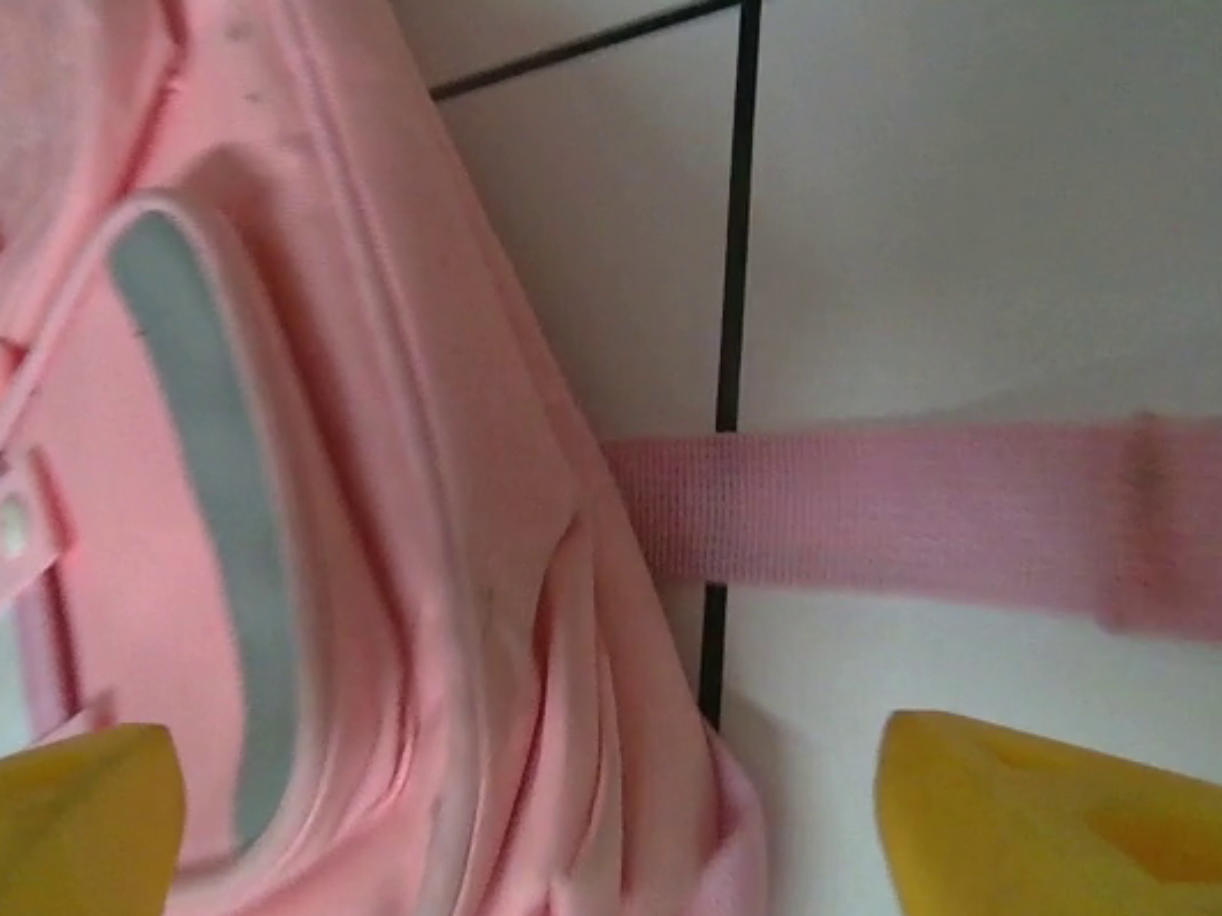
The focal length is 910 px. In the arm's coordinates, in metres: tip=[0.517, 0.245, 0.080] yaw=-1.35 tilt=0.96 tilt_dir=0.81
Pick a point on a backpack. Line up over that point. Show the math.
Backpack: at (164, 364)
Going straight down, the gripper lands at: (771, 739)
Offset right in the image ≈ -0.077 m
Offset up in the image ≈ 0.062 m
Image right, in the arm's axes = (cos(yaw), sin(yaw)) = (cos(-1.35), sin(-1.35)) = (0.219, -0.976)
Image up, in the arm's axes = (-sin(yaw), cos(yaw)) = (0.976, 0.219)
Move = offset right * image right + offset up * image up = -0.077 * (0.219, -0.976) + 0.062 * (0.976, 0.219) = (0.044, 0.089) m
Target = tip + move = (0.517, 0.245) + (0.044, 0.089) = (0.561, 0.334) m
Distance to move = sqrt(0.044^2 + 0.089^2) = 0.099 m
Lined up to begin with (within 0.02 m)? 0.099 >= 0.02, so no
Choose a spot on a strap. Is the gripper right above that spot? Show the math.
Strap: at (1110, 523)
Going straight down, the gripper lands at: (771, 739)
Offset right in the image ≈ 0.049 m
Offset up in the image ≈ 0.027 m
Image right, in the arm's axes = (cos(yaw), sin(yaw)) = (cos(-1.35), sin(-1.35)) = (0.219, -0.976)
Image up, in the arm's axes = (-sin(yaw), cos(yaw)) = (0.976, 0.219)
Move = offset right * image right + offset up * image up = 0.049 * (0.219, -0.976) + 0.027 * (0.976, 0.219) = (0.037, -0.042) m
Target = tip + move = (0.517, 0.245) + (0.037, -0.042) = (0.554, 0.203) m
Distance to move = sqrt(0.037^2 + (-0.042)^2) = 0.056 m
Lined up (within 0.02 m)? 0.056 >= 0.02, so no
